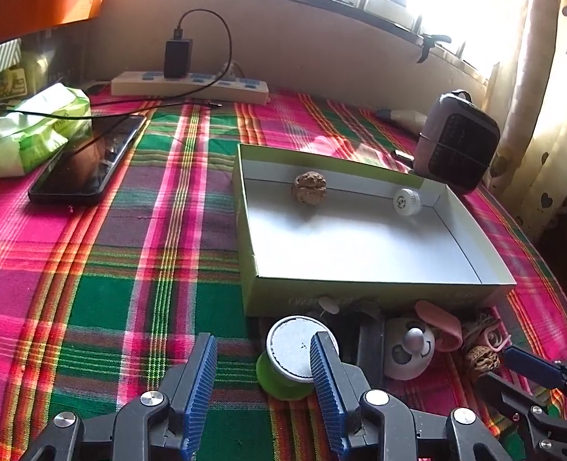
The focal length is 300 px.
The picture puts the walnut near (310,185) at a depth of 24.3 cm.
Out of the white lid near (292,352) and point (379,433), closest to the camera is point (379,433).
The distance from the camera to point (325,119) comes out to 47.7 cm.
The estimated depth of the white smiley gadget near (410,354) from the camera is 15.1 cm.
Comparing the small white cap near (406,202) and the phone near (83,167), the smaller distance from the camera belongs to the phone.
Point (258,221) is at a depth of 22.9 cm.
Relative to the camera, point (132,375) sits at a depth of 12.2 cm.
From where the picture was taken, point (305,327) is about 13.4 cm away.
